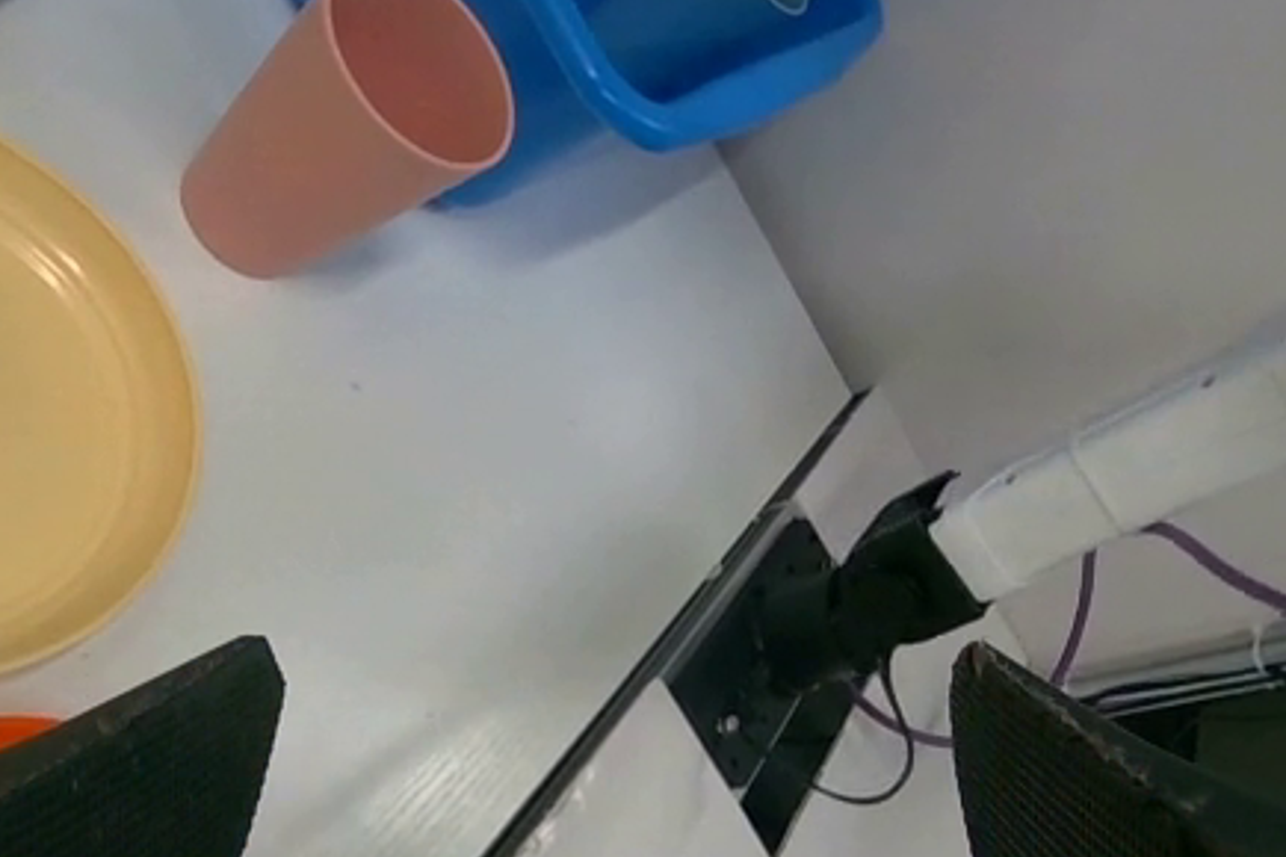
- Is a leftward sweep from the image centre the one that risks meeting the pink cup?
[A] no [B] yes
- B
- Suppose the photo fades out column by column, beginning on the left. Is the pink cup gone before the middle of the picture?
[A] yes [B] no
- A
